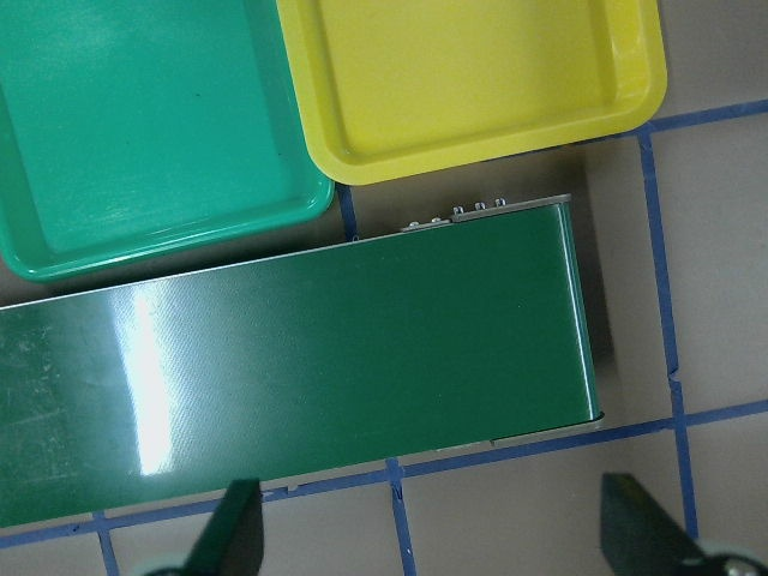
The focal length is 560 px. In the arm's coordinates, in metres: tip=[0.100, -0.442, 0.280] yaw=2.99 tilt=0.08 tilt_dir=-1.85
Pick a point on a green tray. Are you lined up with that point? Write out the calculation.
Green tray: at (153, 141)
Where the gripper would land: (402, 362)
Error right in the picture ≈ -0.185 m
Error up in the picture ≈ 0.164 m
Picture right, in the arm's axes = (cos(yaw), sin(yaw)) = (cos(2.99), sin(2.99)) = (-0.989, 0.151)
Picture up, in the arm's axes = (-sin(yaw), cos(yaw)) = (-0.151, -0.989)
Move = error right × picture right + error up × picture up = -0.185 × (-0.989, 0.151) + 0.164 × (-0.151, -0.989) = (0.158, -0.190) m
New position = tip + move = (0.100, -0.442) + (0.158, -0.190) = (0.258, -0.632) m
Distance to move = √(0.158² + (-0.190)²) = 0.247 m
Lined up (within 0.02 m)? 0.247 ≥ 0.02, so no
